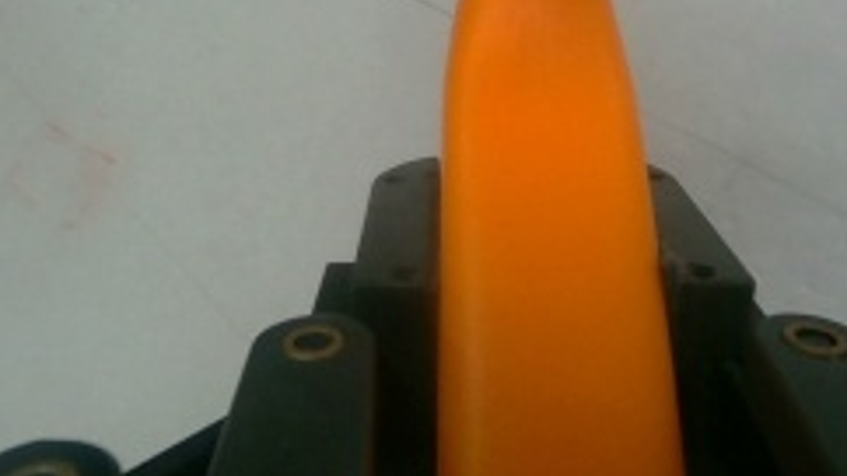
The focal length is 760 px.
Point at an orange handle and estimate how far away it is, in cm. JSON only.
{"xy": [561, 449], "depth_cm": 6.9}
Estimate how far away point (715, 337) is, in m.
0.078
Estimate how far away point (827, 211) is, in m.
0.135
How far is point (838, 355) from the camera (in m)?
0.069
